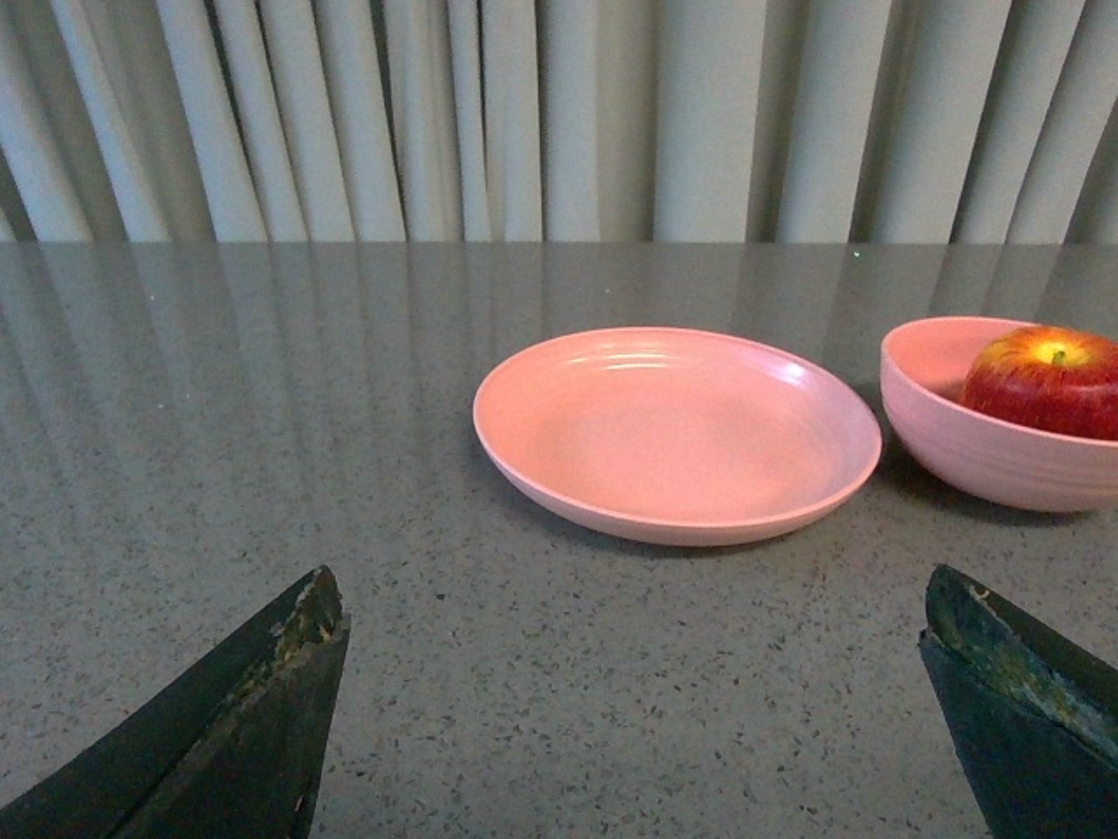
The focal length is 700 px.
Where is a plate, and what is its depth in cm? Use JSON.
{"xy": [678, 436], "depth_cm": 36.2}
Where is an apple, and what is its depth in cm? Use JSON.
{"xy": [1047, 381], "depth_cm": 29.9}
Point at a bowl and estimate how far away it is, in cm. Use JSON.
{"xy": [979, 457], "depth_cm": 28.0}
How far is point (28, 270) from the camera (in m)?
0.626
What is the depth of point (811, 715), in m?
0.218
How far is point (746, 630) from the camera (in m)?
0.249
